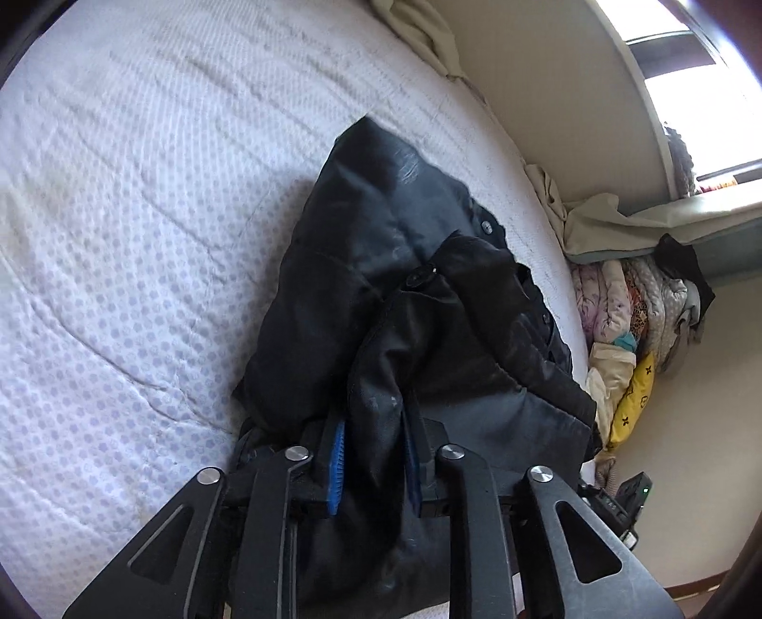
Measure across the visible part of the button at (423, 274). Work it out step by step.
Real size ~ 1.5 cm
Endpoints: (405, 284), (436, 268)
Size in pixels = sqrt((436 - 405)**2 + (284 - 268)**2) = 35 px
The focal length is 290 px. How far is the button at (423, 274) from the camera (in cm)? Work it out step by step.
Distance = focal length * real size / size in pixels = 290 * 1.5 / 35 = 12.4 cm
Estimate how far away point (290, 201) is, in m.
0.17
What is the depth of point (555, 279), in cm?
56.2
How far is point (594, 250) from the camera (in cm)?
67.4
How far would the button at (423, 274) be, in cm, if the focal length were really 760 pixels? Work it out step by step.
Distance = focal length * real size / size in pixels = 760 * 1.5 / 35 = 32.6 cm
